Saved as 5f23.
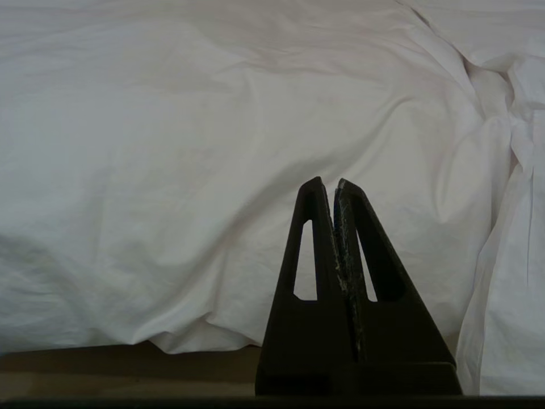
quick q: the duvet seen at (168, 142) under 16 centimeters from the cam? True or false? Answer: False.
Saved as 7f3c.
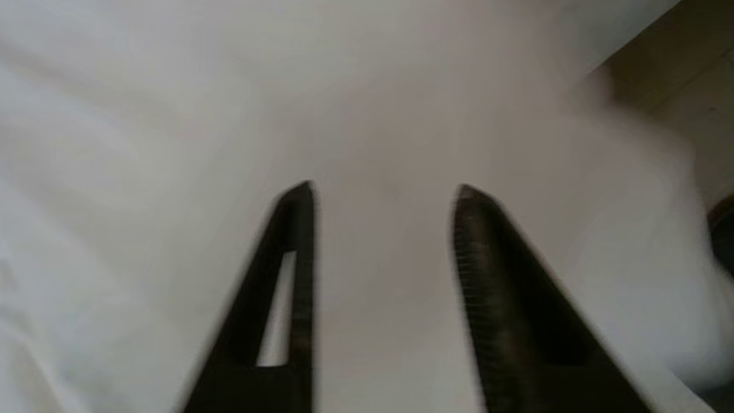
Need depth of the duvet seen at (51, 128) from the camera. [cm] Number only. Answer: 31.0
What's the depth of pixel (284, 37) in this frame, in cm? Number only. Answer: 26.2
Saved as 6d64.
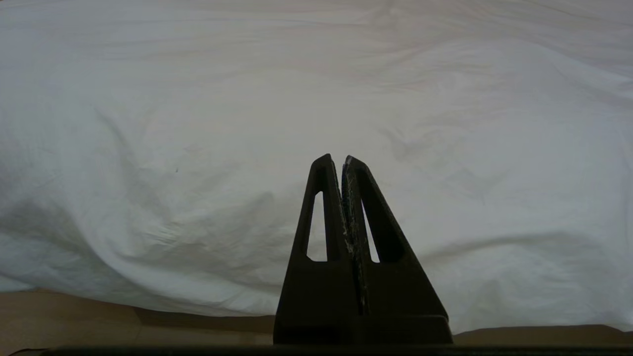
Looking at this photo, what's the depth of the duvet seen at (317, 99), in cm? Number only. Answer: 37.9
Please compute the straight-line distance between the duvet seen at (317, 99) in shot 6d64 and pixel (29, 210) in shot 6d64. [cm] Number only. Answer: 33.6
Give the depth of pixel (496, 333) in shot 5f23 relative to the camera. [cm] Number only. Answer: 29.0
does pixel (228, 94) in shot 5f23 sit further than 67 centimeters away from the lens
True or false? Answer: False.
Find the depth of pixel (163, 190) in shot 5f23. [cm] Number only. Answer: 34.0
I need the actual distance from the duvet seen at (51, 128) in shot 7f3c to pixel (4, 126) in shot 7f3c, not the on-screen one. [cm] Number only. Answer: 3.2
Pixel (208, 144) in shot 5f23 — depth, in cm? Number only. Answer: 35.5
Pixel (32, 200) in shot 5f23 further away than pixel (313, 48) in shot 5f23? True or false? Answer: False.
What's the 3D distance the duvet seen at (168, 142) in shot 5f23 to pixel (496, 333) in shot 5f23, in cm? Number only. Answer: 33.6
